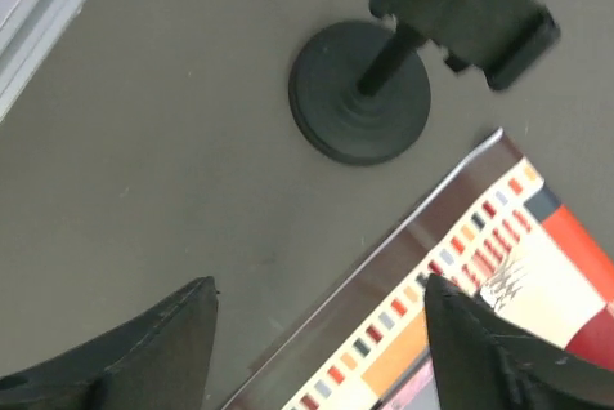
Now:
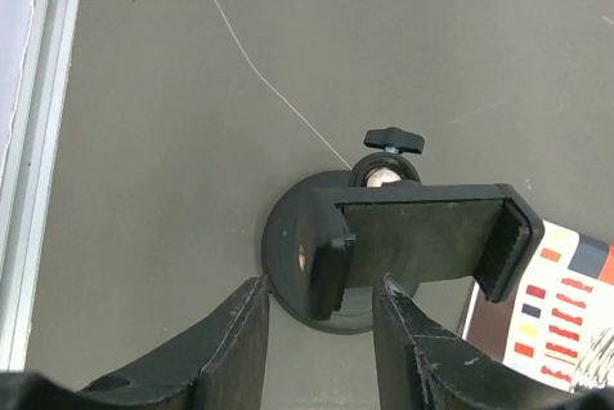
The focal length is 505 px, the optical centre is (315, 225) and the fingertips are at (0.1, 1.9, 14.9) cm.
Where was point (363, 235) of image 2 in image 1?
out of view
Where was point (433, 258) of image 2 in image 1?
[469, 30]
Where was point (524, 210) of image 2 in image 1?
[552, 16]
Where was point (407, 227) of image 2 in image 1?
out of view
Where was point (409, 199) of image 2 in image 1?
out of view
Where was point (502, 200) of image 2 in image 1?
[541, 7]
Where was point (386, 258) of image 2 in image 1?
[443, 2]
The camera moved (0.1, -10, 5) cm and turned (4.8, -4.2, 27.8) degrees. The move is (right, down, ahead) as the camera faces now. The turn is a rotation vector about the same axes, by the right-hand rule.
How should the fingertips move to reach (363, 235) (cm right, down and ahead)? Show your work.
In image 1: out of view, so can't triangulate
Depth: about 14.9 cm
Right of the camera = (x - centre x) * depth / focal length = (363 - 315) * 14.9 / 505 = 1.4 cm
Down from the camera = (y - centre y) * depth / focal length = (235 - 225) * 14.9 / 505 = 0.3 cm
From the fingertips = (right, down, depth) - fingertips = (1.4, 0.3, 14.9) - (0.1, 1.9, 14.9) = (1.3, -1.6, 0.0) cm
Is that point where the fingertips would close? maybe
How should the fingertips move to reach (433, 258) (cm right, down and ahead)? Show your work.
In image 1: (469, 30)
Lens distortion: small
With the camera's turn undone = (469, 30) rotated by (-4.8, 4.2, -27.8) degrees = (405, 16)
Parallax in y = 16 - 258 = -242 px
Pixels from centre = 16 - 225 = -209 px
Depth = (focal length * move down - pixels from centre * move ahead) / parallax = (505 * (-10) - (-209) * 5) / (-242) = (-5050 - (-1045)) / (-242) = -4005 / (-242) = 16.5 cm
Right of the camera = (x - centre x) * depth / focal length = (433 - 315) * 16.5 / 505 = 3.9 cm
Down from the camera = (y - centre y) * depth / focal length = (258 - 225) * 16.5 / 505 = 1.1 cm
From the fingertips = (right, down, depth) - fingertips = (3.9, 1.1, 16.5) - (0.1, 1.9, 14.9) = (3.8, -0.8, 1.6) cm
Is that point where the fingertips would close? no
